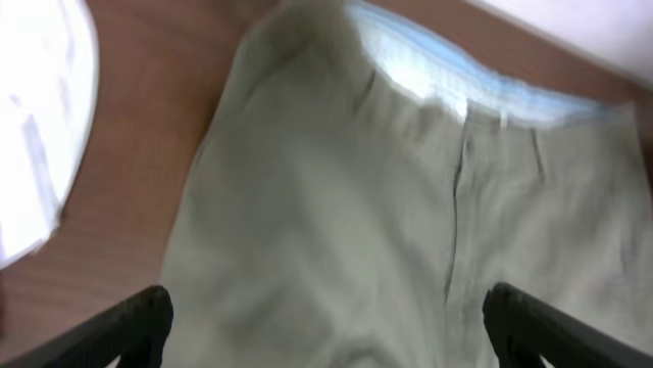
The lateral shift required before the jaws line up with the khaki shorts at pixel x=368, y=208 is 3.3 centimetres right.
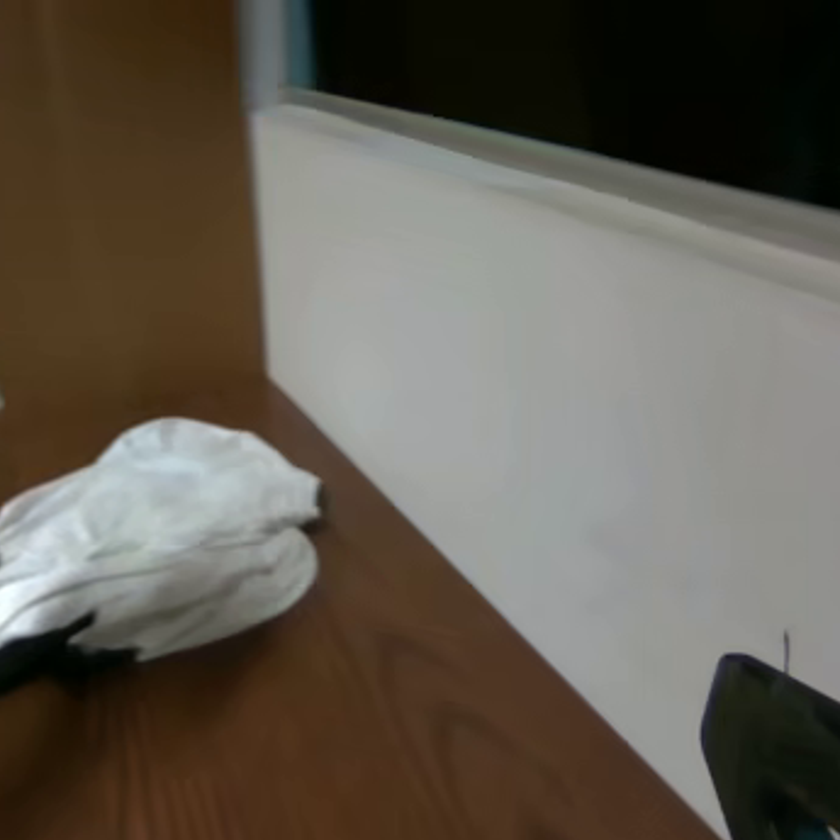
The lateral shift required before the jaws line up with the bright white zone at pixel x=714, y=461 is 22.5 centimetres right.
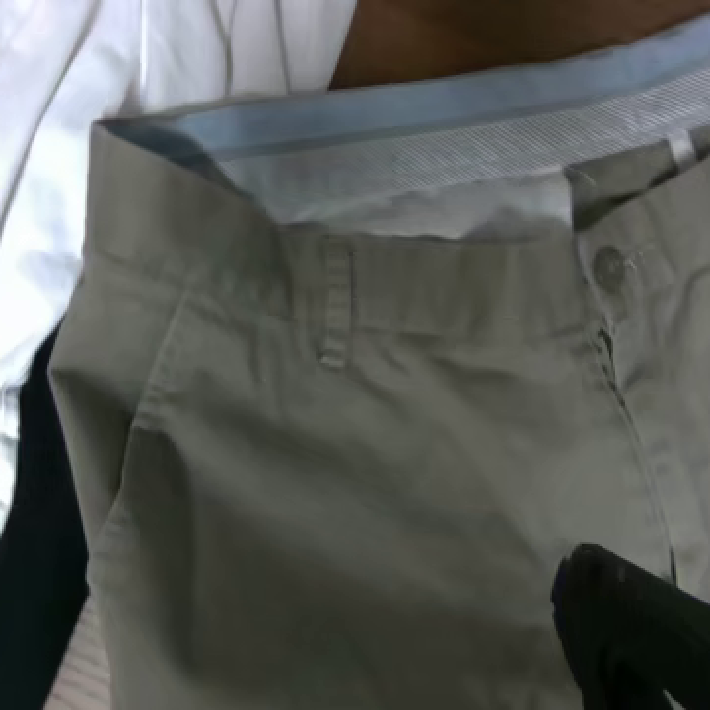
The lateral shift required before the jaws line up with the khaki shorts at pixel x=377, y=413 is 4.2 centimetres right.
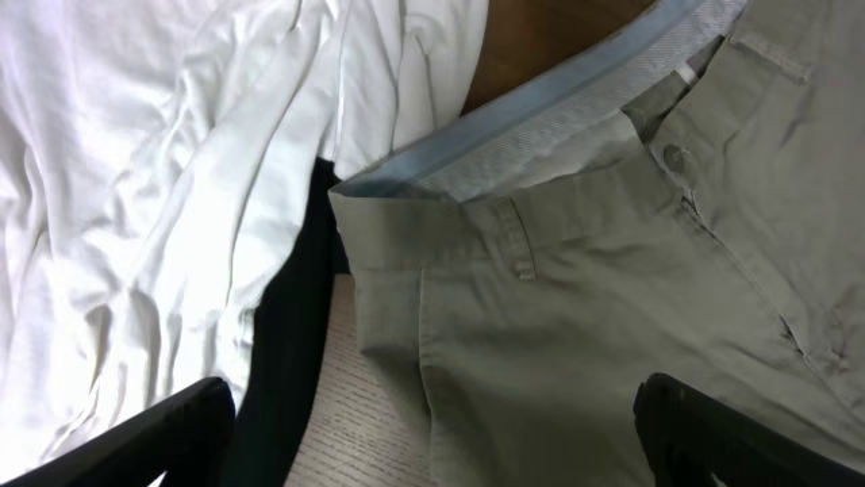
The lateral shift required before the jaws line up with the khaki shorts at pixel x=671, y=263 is 14.3 centimetres right.
